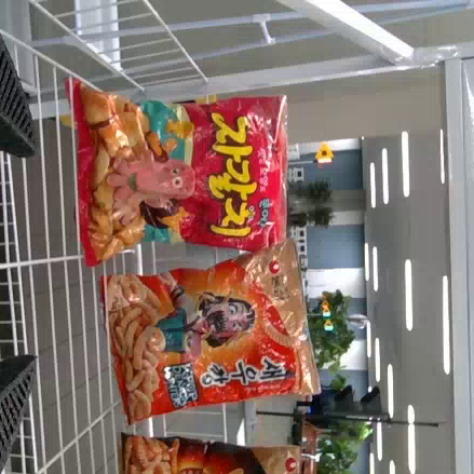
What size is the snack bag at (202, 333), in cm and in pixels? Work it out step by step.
Actual size ≈ 20.6 cm
Edge pixels: (112, 348), (305, 316)
Size in the image = √((305 - 112)² + (348 - 316)²) = 196 px
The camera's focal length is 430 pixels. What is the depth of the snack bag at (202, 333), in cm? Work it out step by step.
Depth = focal length · actual size / size in the image = 430 · 20.6 / 196 = 45.2 cm
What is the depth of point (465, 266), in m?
0.421
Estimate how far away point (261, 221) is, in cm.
43.3
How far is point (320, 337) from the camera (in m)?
7.611
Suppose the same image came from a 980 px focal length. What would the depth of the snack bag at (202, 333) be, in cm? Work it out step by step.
Depth = focal length · actual size / size in the image = 980 · 20.6 / 196 = 103.0 cm
